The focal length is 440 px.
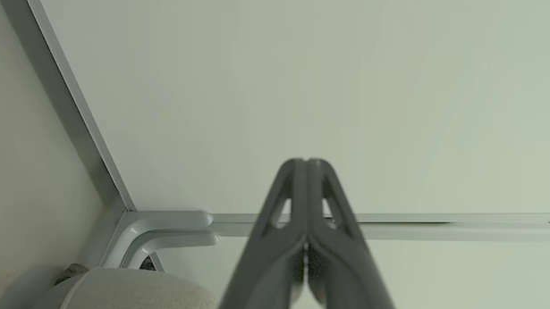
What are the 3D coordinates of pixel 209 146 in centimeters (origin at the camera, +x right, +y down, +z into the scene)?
(-12.1, -1.5, 82.9)

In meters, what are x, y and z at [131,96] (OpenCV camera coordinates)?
(-0.248, -0.100, 0.781)

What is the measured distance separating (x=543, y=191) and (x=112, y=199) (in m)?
0.932

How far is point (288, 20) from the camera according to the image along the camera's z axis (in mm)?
671

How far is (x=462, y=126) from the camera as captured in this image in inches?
29.50

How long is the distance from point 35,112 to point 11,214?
19.3cm

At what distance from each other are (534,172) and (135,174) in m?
0.771

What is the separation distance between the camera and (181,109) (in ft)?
2.584

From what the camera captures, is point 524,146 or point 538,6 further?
point 524,146

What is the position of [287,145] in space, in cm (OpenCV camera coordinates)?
(2.4, -1.7, 81.3)

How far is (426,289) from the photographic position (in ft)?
3.359

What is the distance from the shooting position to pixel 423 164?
0.809 m

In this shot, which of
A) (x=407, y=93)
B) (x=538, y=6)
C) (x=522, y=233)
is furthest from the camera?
(x=522, y=233)

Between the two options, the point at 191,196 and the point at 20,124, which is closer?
the point at 20,124

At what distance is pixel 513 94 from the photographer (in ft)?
2.300

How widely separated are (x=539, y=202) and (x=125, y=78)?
81.1cm

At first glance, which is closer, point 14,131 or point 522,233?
point 14,131

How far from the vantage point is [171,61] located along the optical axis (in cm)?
73.3

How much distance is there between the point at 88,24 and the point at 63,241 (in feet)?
1.387

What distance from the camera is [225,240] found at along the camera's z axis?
98.8 cm

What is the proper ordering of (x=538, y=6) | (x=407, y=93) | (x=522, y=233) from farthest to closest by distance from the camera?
(x=522, y=233), (x=407, y=93), (x=538, y=6)

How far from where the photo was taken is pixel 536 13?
0.621 m

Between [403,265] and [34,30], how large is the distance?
0.890 metres
